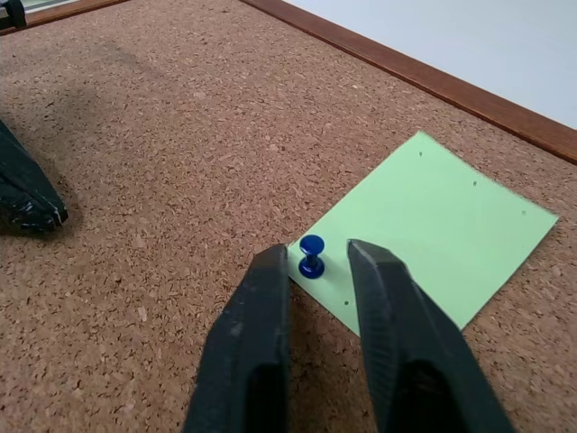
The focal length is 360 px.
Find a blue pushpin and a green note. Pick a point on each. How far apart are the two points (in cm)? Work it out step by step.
Blue pushpin: at (312, 257), depth ≈ 9.9 cm
Green note: at (434, 221), depth ≈ 11.5 cm
Gap across the image ≈ 4.2 cm
Depth gap = 11.5 - 9.9 = 1.6 cm
Total distance = √(gap across the image² + depth gap²) = √(4.2² + 1.6²) = 4.5 cm
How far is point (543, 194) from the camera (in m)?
0.12
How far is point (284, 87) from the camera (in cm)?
16.9
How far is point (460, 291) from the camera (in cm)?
9.9
